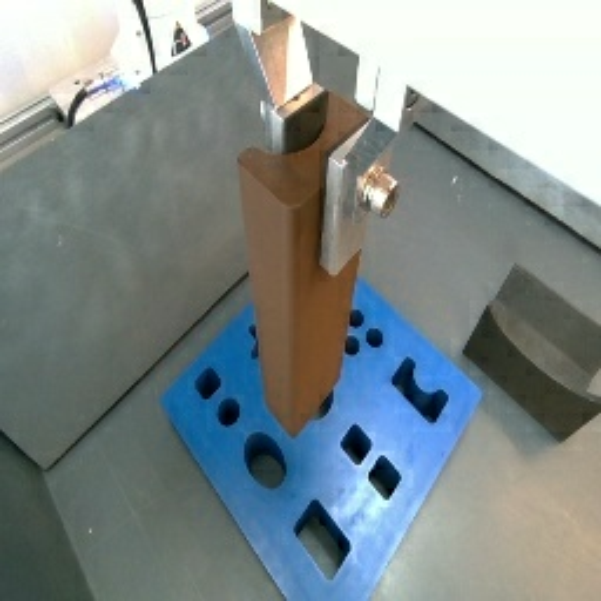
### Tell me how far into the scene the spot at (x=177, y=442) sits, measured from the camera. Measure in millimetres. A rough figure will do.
approx. 395 millimetres

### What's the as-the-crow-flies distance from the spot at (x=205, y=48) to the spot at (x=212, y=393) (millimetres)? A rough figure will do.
approx. 282 millimetres

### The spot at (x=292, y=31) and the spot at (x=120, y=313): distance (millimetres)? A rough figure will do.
approx. 333 millimetres

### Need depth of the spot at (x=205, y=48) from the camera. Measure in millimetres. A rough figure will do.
approx. 398 millimetres

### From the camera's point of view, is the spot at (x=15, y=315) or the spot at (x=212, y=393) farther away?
the spot at (x=212, y=393)

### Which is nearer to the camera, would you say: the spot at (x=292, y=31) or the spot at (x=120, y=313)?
the spot at (x=292, y=31)

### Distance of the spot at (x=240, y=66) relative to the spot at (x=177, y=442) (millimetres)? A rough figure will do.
approx. 326 millimetres

